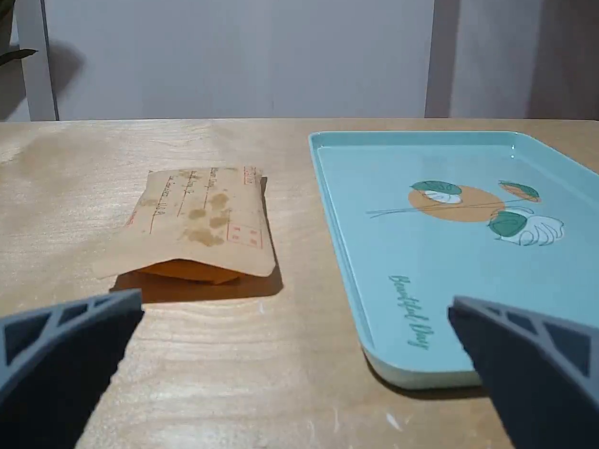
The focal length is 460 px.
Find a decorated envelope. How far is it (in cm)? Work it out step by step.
Position in the image: (203, 219)
Endpoints: (116, 234), (267, 221)
Apparent span = sqrt((267 - 116)^2 + (234 - 221)^2) = 152 px
True span: about 8.8 cm
Depth = focal length * true span / apparent span = 460 * 8.8 / 152 = 26.6 cm
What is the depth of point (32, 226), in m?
0.313
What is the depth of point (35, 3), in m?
1.461
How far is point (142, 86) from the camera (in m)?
1.639
